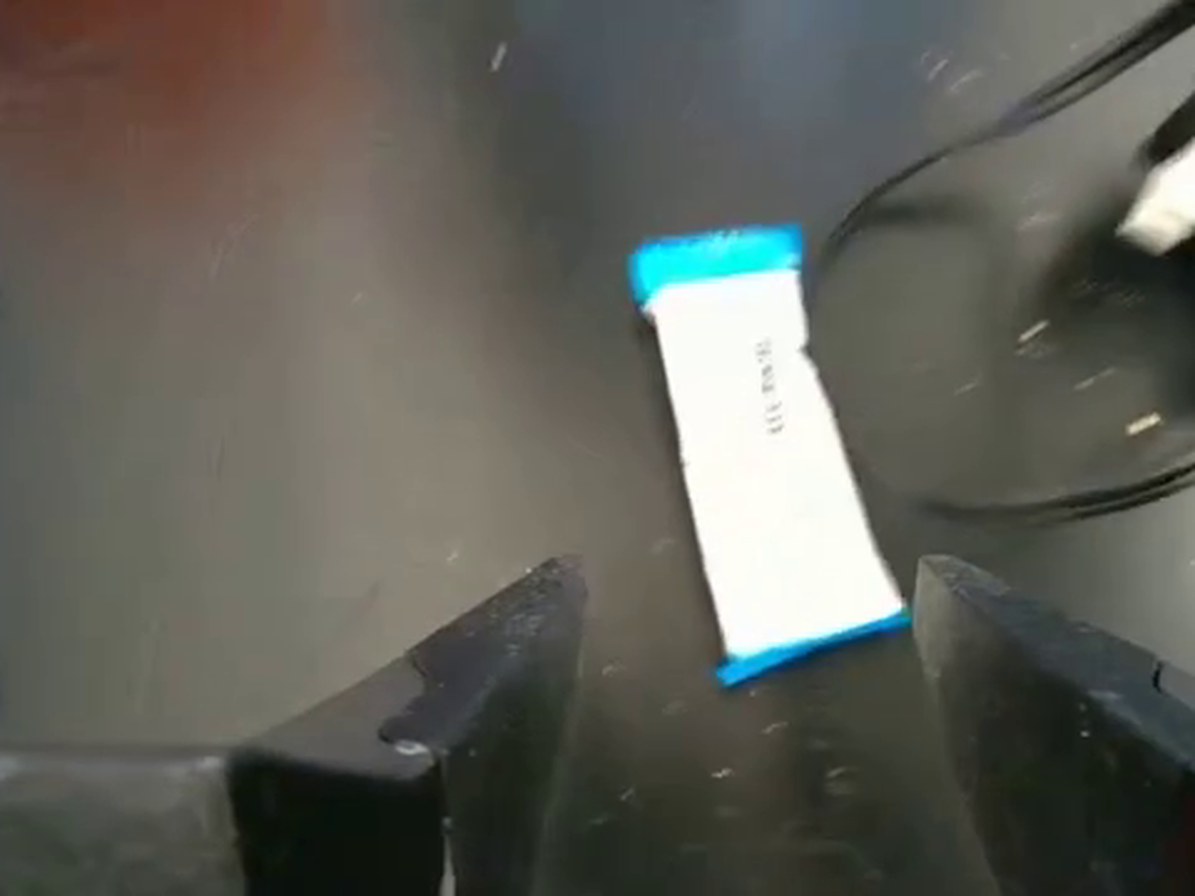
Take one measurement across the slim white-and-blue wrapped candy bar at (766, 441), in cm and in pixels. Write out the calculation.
Real size ≈ 8.3 cm
Edge pixels: (720, 230), (813, 651)
Size in pixels = √((813 − 720)² + (651 − 230)²) = 431 px
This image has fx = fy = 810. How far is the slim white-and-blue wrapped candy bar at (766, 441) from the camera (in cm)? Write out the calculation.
Depth = focal length × real size / size in pixels = 810 × 8.3 / 431 = 15.6 cm
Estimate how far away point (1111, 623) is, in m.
0.15
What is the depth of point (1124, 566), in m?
0.15
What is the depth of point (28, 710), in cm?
13.6
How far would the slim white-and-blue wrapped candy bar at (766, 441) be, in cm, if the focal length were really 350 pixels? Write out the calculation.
Depth = focal length × real size / size in pixels = 350 × 8.3 / 431 = 6.7 cm
